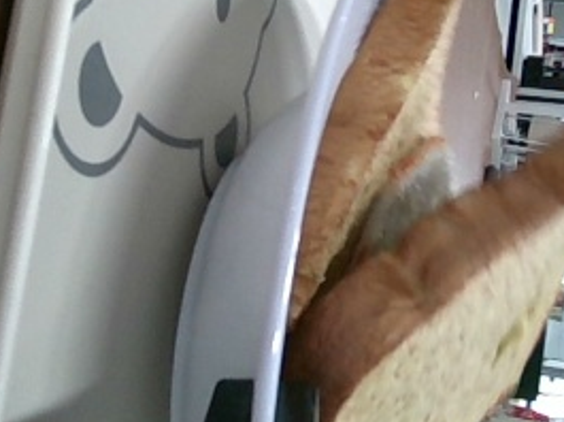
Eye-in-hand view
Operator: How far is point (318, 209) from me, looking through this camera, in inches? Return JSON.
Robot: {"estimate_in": 7.3}
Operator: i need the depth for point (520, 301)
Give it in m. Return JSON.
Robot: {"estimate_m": 0.225}
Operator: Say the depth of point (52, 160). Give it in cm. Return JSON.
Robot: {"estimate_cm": 15.1}
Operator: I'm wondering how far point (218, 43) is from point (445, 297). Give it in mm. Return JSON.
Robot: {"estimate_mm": 86}
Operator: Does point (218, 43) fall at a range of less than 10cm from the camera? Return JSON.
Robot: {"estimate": false}
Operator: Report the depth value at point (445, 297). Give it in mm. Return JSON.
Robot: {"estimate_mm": 188}
